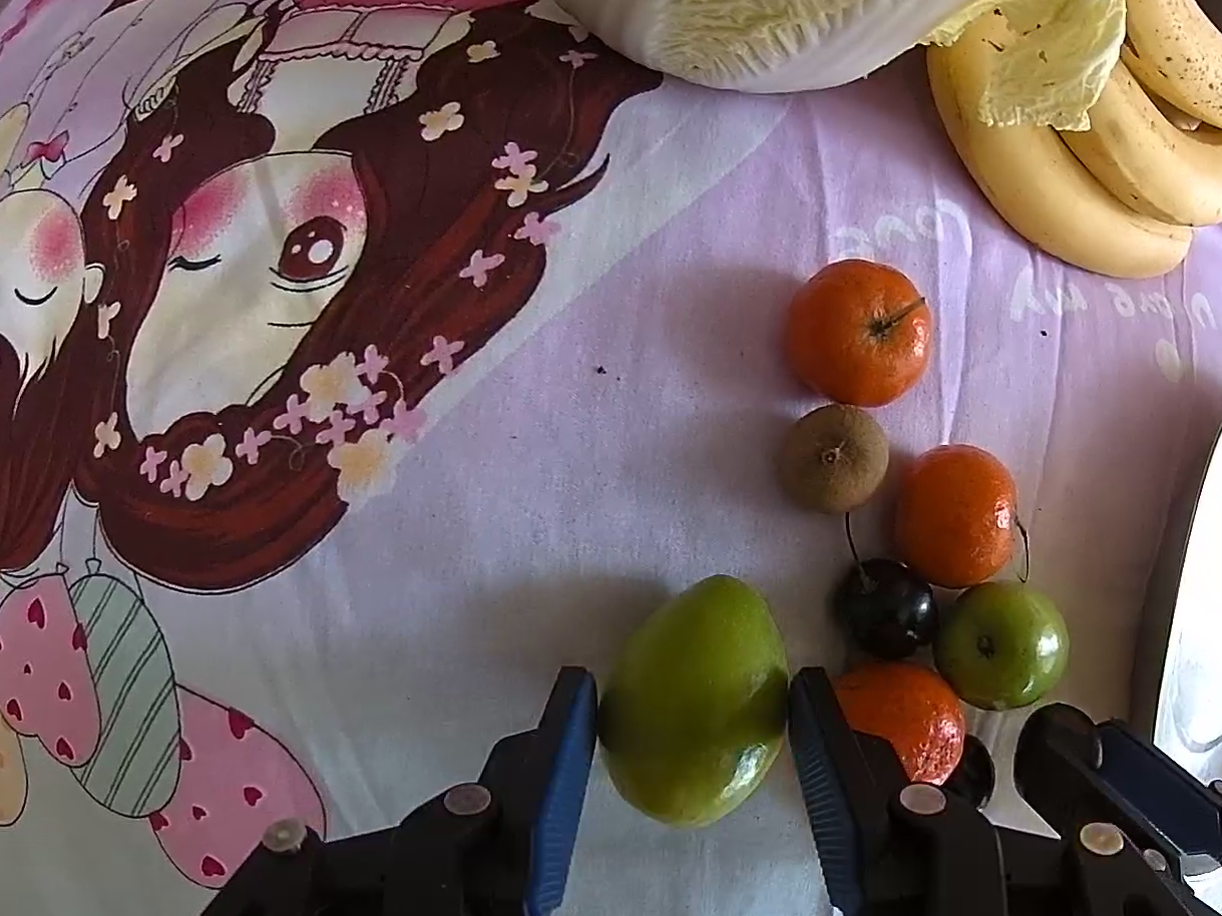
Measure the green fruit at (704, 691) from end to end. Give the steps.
Actual size ≈ 5.3 cm
Opposite edges: (644, 812), (755, 591)
Size in the image = √((755 - 644)² + (812 - 591)²) = 247 px
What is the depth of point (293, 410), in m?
0.129
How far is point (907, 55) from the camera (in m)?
0.163
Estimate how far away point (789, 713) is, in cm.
12.3
